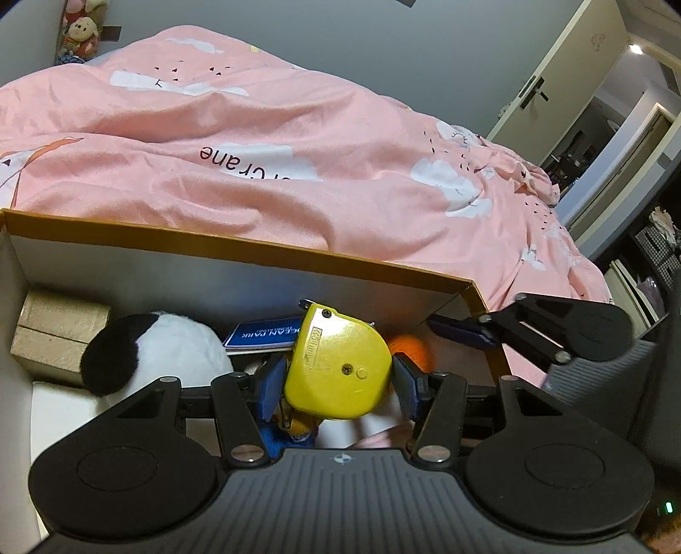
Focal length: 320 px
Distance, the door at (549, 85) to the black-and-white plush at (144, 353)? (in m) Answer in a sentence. Going straight from the door at (549, 85) to the black-and-white plush at (144, 353) covers 2.192 m.
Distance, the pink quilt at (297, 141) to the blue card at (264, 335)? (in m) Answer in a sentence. Going straight from the pink quilt at (297, 141) to the blue card at (264, 335) covers 0.287 m.
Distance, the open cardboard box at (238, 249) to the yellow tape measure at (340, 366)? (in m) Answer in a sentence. Going straight from the open cardboard box at (238, 249) to the yellow tape measure at (340, 366) covers 0.070 m.
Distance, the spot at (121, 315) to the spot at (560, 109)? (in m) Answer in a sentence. Going straight from the spot at (121, 315) to the spot at (560, 109) covers 2.406 m.
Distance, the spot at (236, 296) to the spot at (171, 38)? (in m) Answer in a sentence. Going straight from the spot at (236, 296) to the spot at (171, 38) covers 0.775 m.
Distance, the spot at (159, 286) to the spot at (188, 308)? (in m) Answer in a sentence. Going straight from the spot at (159, 286) to the spot at (188, 308) covers 0.027 m.
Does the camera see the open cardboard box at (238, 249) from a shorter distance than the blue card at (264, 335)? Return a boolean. True
